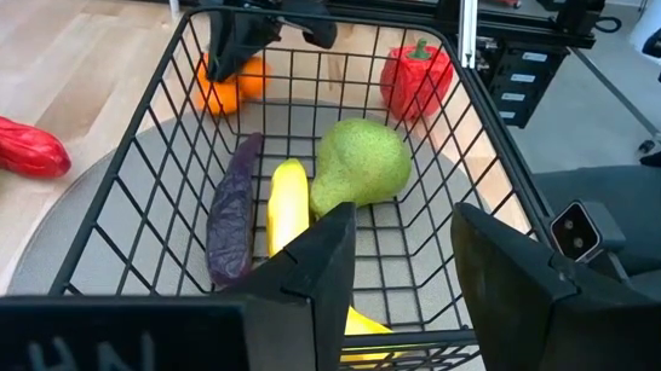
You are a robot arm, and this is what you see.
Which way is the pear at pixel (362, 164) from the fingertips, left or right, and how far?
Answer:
left by 0.014 metres
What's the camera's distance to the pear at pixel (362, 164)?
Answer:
0.315 metres
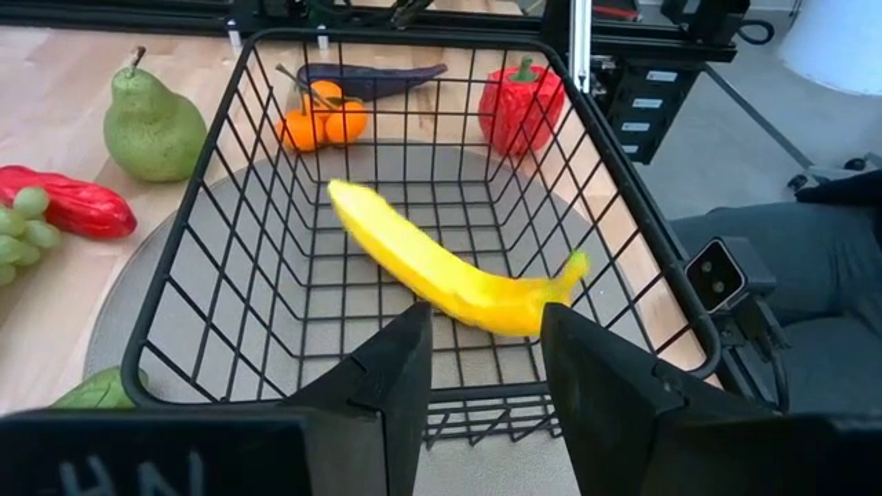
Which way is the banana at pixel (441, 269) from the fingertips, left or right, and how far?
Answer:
left by 0.013 metres
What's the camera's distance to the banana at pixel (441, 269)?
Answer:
0.302 metres
